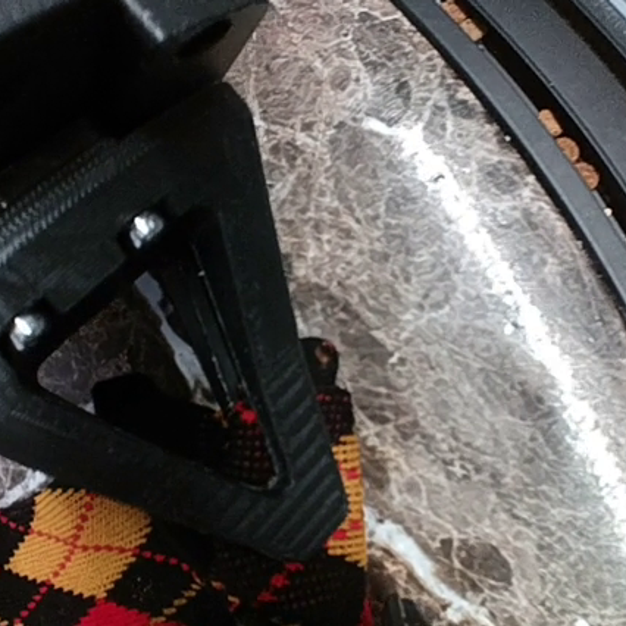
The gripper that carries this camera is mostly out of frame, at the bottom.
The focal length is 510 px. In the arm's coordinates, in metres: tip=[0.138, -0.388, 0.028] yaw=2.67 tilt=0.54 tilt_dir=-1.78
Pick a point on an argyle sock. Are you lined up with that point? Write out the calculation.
Argyle sock: pixel (33, 603)
Where the gripper would land: (327, 622)
Gap right in the image ~ -0.081 m
Gap up in the image ~ -0.010 m (measured parallel to the ground, though from here the point appears above the landing spot)
Image right, in the arm's axes = (cos(yaw), sin(yaw)) = (cos(2.67), sin(2.67)) = (-0.891, 0.454)
Image up, in the arm's axes = (-sin(yaw), cos(yaw)) = (-0.454, -0.891)
Move = gap right * image right + gap up * image up = -0.081 * (-0.891, 0.454) + (-0.010) * (-0.454, -0.891) = (0.077, -0.028) m
New position = tip + move = (0.138, -0.388) + (0.077, -0.028) = (0.215, -0.416) m
Length of the move = sqrt(0.077**2 + (-0.028)**2) = 0.082 m
Lined up (within 0.02 m)? 0.082 >= 0.02, so no
